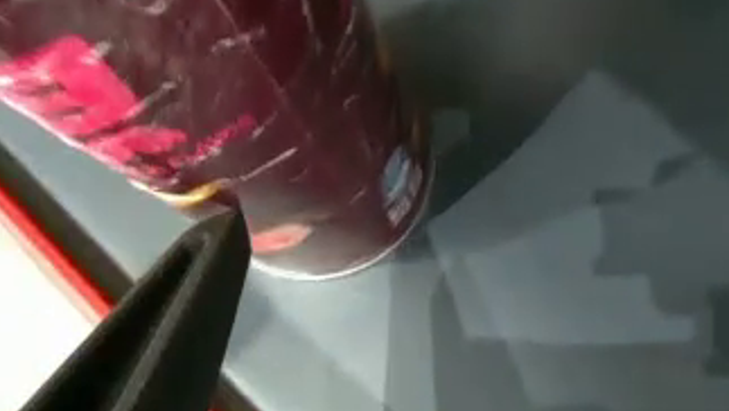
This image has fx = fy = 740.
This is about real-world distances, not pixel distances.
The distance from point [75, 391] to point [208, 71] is 1.9 in.
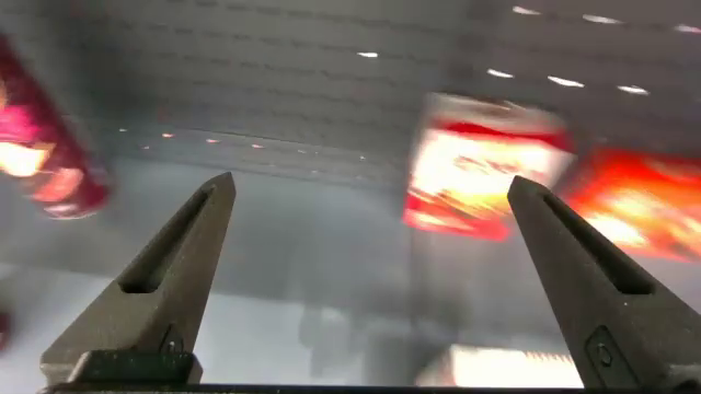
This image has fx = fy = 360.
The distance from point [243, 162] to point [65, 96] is 8.3 in.
